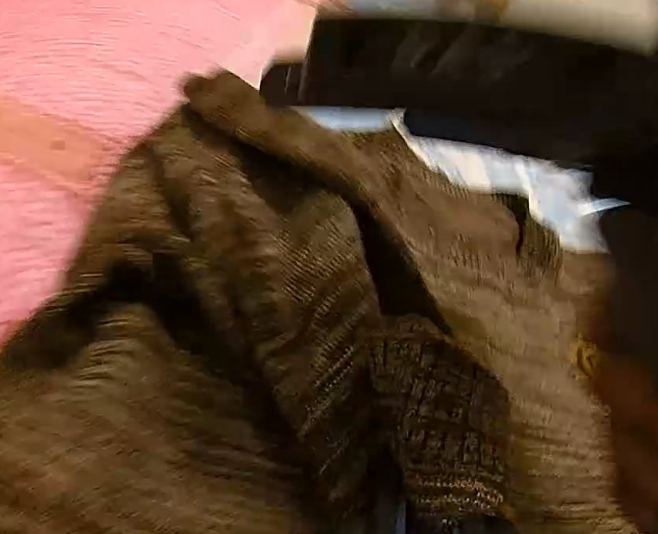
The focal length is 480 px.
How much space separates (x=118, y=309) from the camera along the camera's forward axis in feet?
0.44

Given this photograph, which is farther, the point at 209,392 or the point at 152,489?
the point at 209,392

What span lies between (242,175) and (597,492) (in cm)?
19.4

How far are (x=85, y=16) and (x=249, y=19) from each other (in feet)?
0.50

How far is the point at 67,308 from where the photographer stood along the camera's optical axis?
123mm

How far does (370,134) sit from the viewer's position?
0.29 metres

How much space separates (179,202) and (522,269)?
0.706ft

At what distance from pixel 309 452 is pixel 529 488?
0.10m

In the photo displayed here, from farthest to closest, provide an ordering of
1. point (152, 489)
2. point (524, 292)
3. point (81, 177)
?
point (524, 292), point (81, 177), point (152, 489)

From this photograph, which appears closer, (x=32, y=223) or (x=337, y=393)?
(x=337, y=393)

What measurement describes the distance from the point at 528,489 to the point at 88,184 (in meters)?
0.20

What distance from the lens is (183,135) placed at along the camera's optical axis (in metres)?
0.18

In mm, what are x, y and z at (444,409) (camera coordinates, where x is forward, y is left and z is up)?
(106, -26, -33)

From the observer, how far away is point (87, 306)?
0.426 ft

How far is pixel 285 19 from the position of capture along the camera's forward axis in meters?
0.43

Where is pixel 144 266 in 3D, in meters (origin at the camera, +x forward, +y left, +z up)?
(0.140, 0.056, 0.002)

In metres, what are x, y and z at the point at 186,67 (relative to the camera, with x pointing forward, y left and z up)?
(0.265, 0.088, 0.121)

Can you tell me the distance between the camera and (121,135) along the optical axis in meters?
0.20

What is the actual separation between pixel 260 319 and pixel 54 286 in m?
0.07

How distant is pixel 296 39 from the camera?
393 millimetres

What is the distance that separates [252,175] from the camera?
0.534 ft

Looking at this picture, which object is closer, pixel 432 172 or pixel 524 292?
pixel 524 292

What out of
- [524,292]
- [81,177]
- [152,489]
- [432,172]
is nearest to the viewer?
[152,489]
